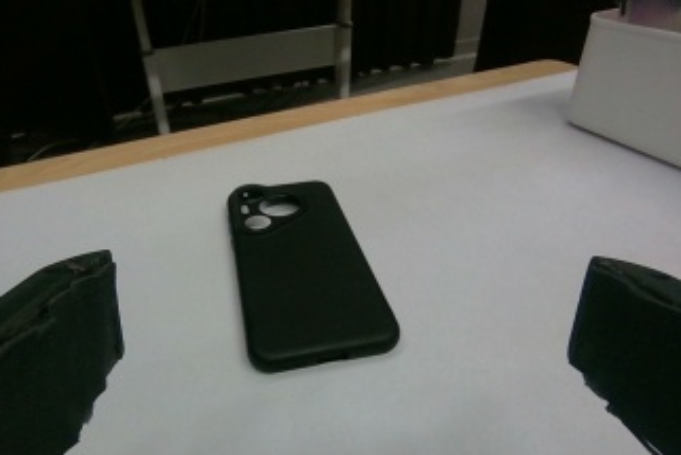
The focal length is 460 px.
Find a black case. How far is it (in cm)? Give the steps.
Pixel: (305, 269)
Opposite edges: (240, 281), (367, 263)
Span in pixels = sqrt((367 - 240)^2 + (281 - 263)^2) = 128 px
Physical span: about 7.5 cm
Depth = focal length * physical span / span in pixels = 460 * 7.5 / 128 = 27.0 cm
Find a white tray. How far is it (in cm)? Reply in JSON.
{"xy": [667, 96], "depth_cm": 35.7}
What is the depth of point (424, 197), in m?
0.345
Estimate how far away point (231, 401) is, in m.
0.211
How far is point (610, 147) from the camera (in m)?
0.405
